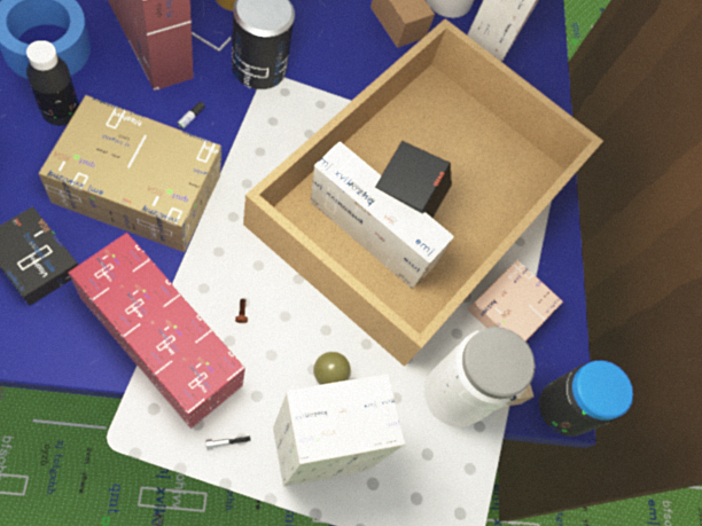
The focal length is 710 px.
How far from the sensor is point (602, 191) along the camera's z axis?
1.34 metres

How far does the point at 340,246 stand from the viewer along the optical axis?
0.87 metres

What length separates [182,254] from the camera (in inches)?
32.90

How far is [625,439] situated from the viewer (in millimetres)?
1146

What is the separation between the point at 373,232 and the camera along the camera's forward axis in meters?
0.82

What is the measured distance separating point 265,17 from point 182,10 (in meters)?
0.10

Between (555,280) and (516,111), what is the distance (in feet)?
0.77

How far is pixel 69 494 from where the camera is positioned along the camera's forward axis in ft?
4.81

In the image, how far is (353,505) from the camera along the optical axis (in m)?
0.75

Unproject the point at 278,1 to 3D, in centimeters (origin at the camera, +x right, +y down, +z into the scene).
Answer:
(-8.9, -31.8, 87.4)

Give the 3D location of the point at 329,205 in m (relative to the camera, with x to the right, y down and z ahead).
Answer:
(-0.026, -0.069, 0.856)

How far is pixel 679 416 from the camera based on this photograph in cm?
101.9

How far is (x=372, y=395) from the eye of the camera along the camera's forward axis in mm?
630

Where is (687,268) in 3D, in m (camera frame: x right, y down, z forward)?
(0.488, 0.009, 1.053)

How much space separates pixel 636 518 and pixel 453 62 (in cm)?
122.7

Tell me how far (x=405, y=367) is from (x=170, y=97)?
46.0 cm
